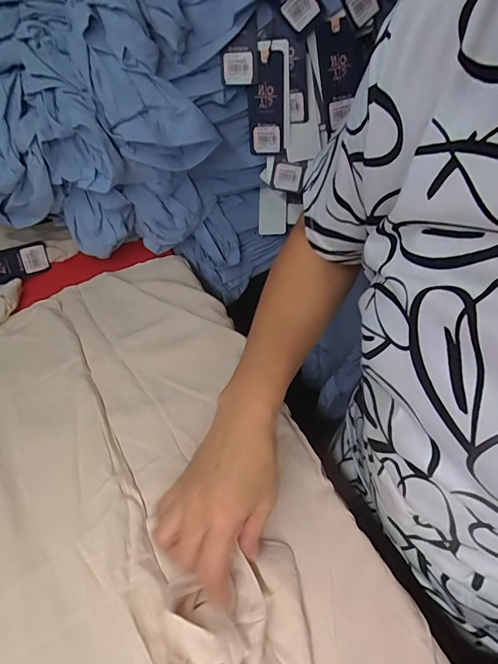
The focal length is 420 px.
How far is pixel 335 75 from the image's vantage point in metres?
0.508

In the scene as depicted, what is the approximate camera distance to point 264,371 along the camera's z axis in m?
0.345

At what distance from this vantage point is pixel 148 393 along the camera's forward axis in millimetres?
465

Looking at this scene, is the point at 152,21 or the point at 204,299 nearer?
the point at 152,21

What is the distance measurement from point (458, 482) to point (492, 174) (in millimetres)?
168

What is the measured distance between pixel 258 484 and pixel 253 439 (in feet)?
0.105

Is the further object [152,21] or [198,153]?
[198,153]

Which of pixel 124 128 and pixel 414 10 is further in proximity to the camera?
pixel 124 128

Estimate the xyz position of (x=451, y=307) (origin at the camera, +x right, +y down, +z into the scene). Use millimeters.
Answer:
(104, -13, 216)

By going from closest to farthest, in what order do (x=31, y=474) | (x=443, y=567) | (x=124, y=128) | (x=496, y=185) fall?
(x=496, y=185), (x=443, y=567), (x=31, y=474), (x=124, y=128)

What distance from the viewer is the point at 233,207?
673 millimetres

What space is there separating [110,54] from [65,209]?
0.623ft

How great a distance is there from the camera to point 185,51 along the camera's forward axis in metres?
0.475

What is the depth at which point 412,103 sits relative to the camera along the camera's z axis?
0.723 feet

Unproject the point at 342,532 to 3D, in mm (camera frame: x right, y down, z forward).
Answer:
(84, 181, 381)

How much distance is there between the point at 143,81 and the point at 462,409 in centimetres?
46.6

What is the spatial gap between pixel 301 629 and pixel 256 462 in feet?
0.438

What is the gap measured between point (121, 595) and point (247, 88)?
0.547 m

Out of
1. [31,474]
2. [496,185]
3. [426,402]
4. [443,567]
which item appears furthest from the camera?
[31,474]

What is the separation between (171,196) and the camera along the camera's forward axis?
577 mm

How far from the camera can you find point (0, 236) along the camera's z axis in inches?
23.91

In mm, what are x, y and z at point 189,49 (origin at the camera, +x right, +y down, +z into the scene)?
(-68, -320, 476)

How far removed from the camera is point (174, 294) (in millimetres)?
560
